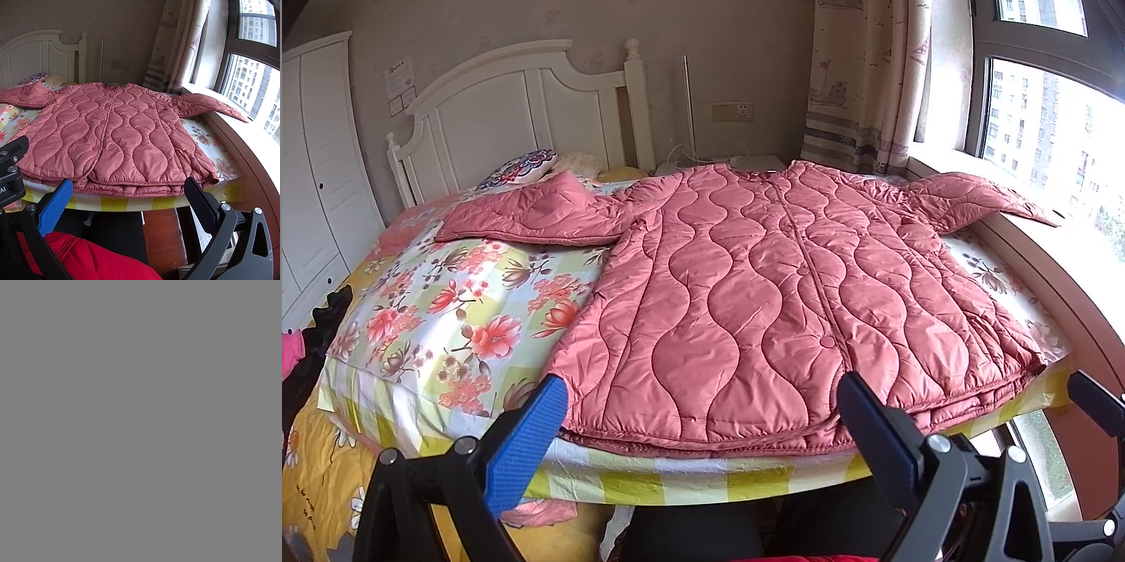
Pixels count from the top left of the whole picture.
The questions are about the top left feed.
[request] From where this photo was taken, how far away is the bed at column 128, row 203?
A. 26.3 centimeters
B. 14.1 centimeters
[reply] A
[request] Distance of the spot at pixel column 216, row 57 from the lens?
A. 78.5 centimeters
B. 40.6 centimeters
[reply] A
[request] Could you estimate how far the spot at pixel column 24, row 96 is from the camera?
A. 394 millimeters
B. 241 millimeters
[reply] A
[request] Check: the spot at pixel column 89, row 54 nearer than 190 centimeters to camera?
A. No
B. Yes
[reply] B
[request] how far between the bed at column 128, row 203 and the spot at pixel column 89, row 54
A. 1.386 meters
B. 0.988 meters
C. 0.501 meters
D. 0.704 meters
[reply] A
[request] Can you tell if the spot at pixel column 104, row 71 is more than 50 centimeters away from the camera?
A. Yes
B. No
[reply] A
